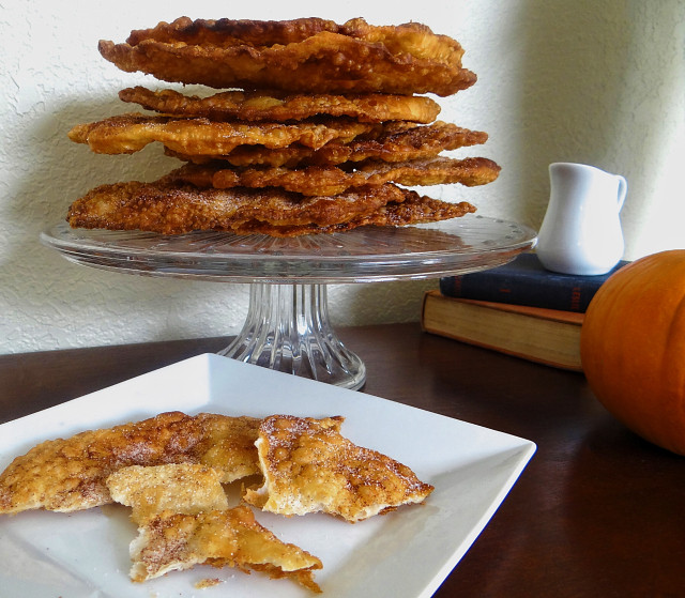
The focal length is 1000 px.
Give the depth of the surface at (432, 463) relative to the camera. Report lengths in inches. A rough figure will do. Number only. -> 21
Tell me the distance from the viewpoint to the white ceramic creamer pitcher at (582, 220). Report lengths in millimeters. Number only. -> 730
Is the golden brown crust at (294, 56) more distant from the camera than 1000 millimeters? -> No.
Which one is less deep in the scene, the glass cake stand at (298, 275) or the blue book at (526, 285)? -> glass cake stand
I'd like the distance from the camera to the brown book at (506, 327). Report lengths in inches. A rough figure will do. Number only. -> 28
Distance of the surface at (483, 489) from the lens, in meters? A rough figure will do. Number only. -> 0.49
